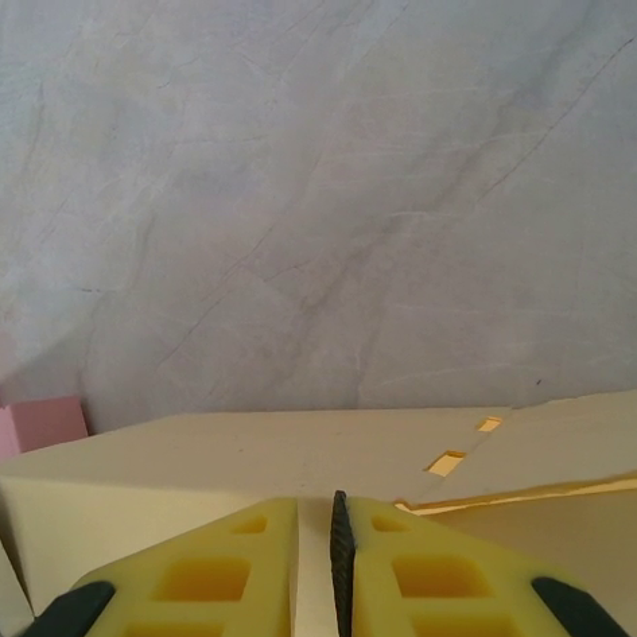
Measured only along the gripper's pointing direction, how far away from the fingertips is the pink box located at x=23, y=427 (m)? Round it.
0.15 meters.
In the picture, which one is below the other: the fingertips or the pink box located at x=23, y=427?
The fingertips.
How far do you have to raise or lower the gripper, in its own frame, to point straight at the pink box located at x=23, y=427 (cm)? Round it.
Down 9 centimeters.
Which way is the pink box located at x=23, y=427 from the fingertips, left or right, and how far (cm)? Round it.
Left 15 centimeters.
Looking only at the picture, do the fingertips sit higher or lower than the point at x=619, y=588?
Higher.
